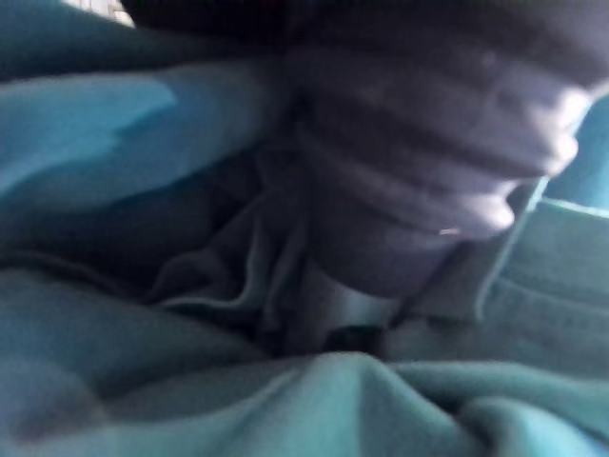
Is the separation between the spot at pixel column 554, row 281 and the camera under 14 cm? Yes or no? yes
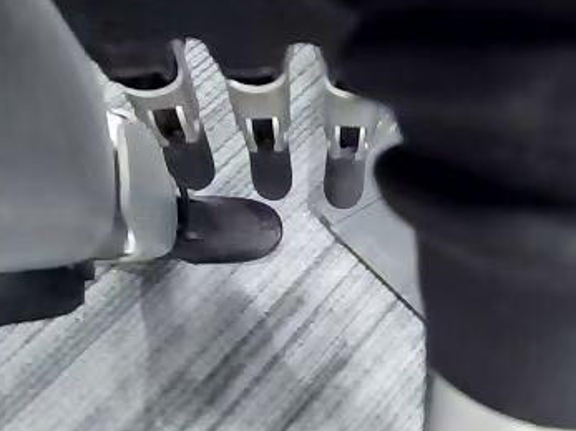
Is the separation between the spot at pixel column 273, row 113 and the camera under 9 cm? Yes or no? no
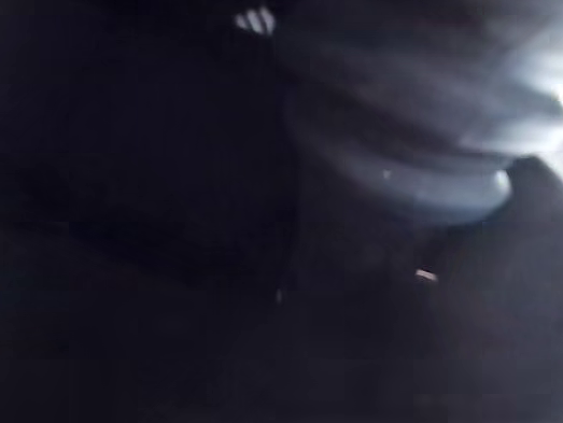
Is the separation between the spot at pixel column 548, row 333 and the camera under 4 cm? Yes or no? no
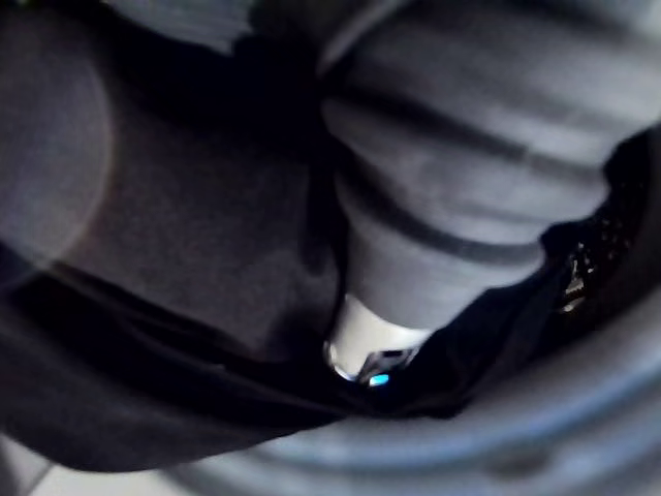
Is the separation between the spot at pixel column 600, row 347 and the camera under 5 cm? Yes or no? no
